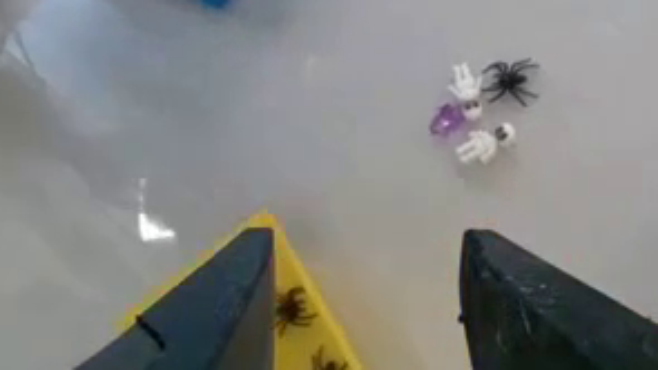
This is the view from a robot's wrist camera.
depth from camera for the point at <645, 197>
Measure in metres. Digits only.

0.384

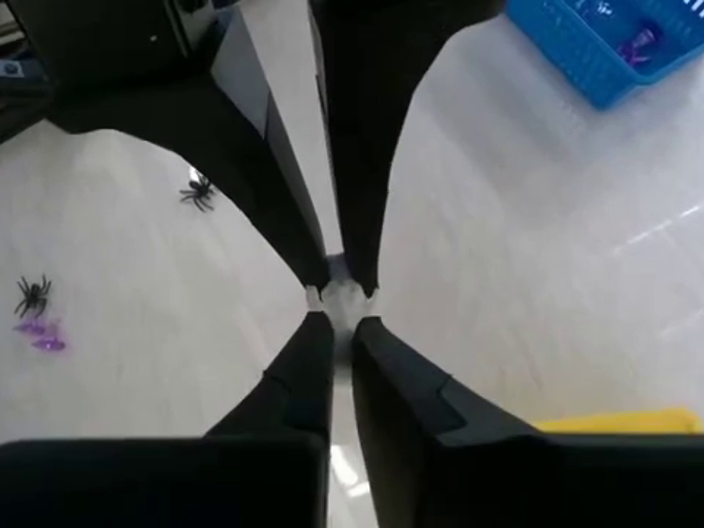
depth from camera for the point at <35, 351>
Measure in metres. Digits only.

0.323

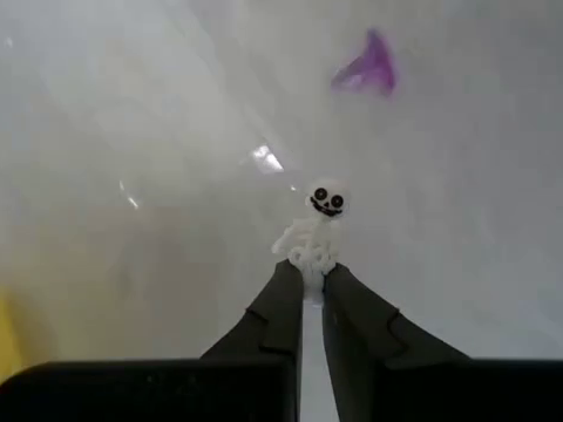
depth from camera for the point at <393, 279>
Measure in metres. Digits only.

0.148

